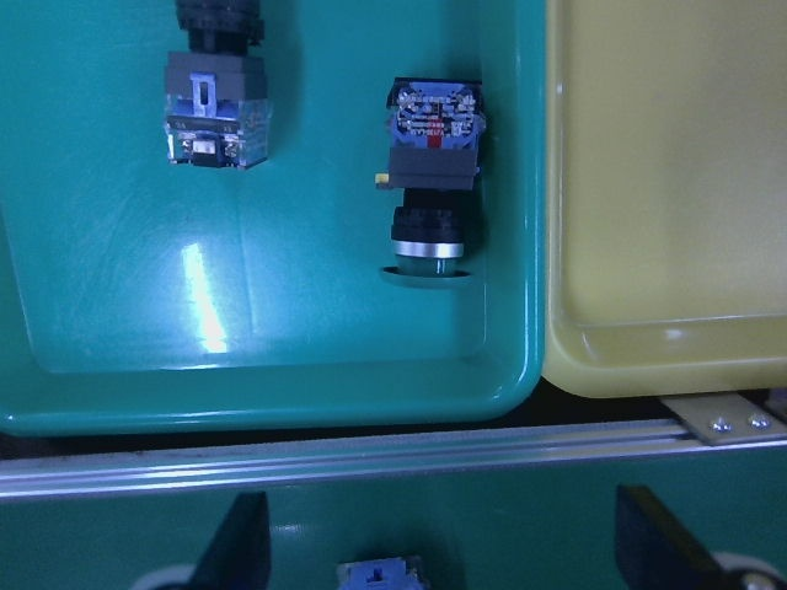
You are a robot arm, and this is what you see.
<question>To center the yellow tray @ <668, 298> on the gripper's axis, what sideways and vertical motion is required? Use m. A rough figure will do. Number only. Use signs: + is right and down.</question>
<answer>0.11, -0.04</answer>
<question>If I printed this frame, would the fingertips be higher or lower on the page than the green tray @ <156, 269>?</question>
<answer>lower</answer>
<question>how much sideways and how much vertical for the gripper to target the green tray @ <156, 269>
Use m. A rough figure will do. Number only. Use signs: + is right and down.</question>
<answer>-0.12, -0.06</answer>
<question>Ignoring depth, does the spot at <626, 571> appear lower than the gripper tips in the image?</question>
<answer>yep</answer>
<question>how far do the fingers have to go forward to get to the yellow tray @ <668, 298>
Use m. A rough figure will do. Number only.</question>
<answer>0.11</answer>
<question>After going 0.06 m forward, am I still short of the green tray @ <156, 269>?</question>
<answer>yep</answer>
